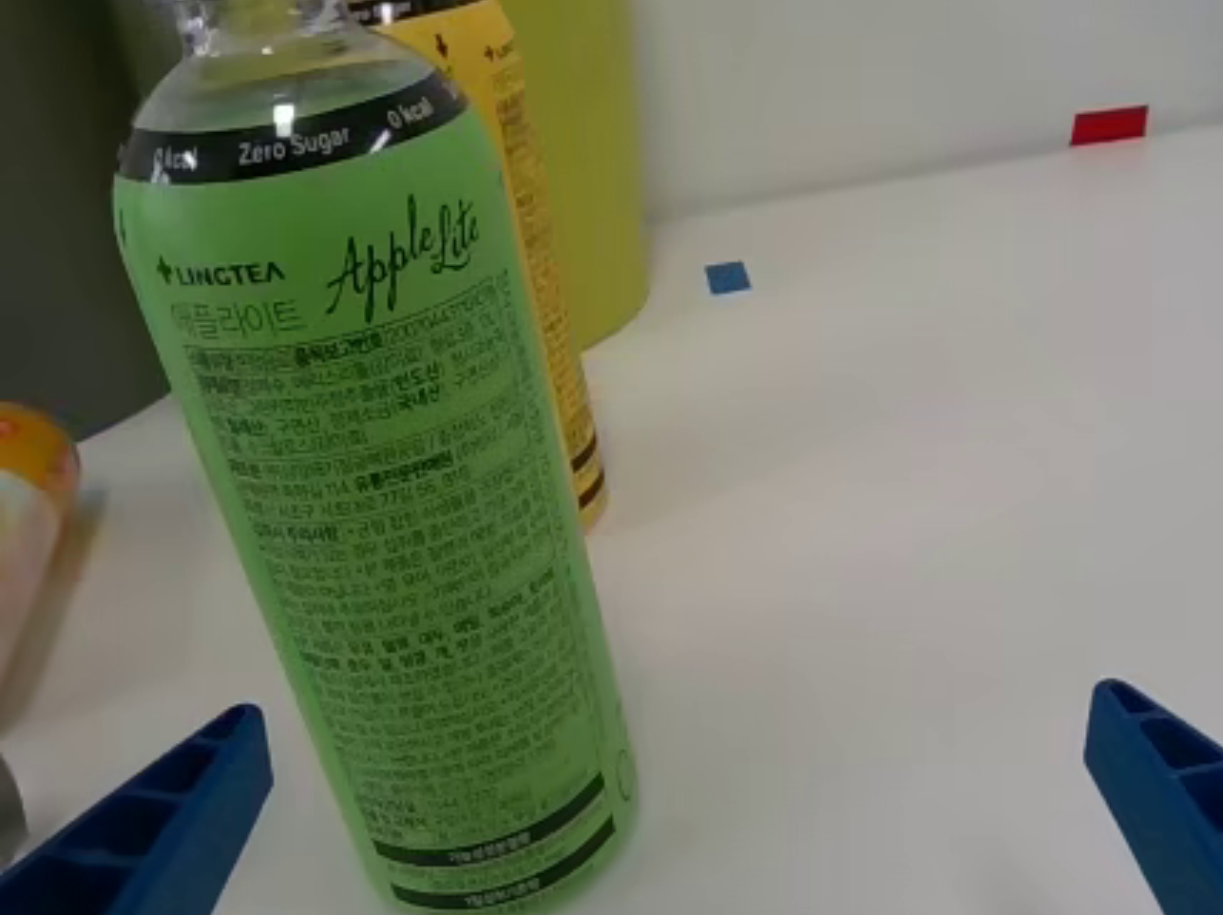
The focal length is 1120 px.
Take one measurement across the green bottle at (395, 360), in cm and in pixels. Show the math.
Real size ≈ 5.8 cm
Endpoints: (184, 408), (534, 329)
Size in the image = sqrt((534 - 184)^2 + (408 - 329)^2) = 359 px
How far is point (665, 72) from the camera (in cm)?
58.4
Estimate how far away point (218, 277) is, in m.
0.161
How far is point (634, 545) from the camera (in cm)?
34.9
